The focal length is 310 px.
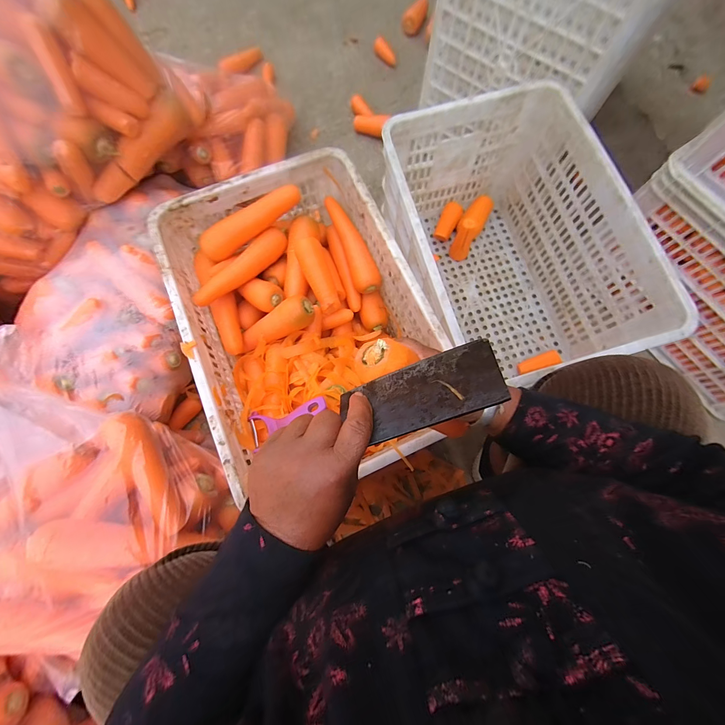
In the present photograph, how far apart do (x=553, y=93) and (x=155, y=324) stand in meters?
0.797

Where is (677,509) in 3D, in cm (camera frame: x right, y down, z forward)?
(18.5, 8.6, 18.1)

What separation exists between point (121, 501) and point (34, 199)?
48.1 cm

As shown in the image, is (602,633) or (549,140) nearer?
(602,633)

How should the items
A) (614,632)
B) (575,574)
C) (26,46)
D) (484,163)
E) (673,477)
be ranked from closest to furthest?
(614,632) → (575,574) → (673,477) → (26,46) → (484,163)

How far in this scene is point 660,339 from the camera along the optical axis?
43.3 centimetres

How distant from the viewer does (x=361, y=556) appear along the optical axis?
0.719 ft

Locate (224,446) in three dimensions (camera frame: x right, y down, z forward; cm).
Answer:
(-18.3, 11.2, 41.1)

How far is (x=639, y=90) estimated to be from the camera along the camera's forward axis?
0.809 meters

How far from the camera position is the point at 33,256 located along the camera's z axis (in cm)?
52.1

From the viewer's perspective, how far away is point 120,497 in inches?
16.05

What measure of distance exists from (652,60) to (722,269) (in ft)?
2.458

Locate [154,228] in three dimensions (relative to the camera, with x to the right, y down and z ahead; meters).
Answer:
(-0.324, -0.209, 0.481)

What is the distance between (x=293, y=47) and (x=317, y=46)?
0.225 ft

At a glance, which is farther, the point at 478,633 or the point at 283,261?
the point at 283,261

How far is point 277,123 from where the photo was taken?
71.2cm

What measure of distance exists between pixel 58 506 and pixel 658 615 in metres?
0.571

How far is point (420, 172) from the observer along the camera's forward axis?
0.646 m

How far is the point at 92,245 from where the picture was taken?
1.734ft

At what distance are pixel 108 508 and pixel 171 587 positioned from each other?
0.592 feet

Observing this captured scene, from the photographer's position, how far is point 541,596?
0.167 meters

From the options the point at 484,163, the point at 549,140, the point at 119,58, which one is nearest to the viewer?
the point at 119,58

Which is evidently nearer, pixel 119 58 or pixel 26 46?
pixel 26 46
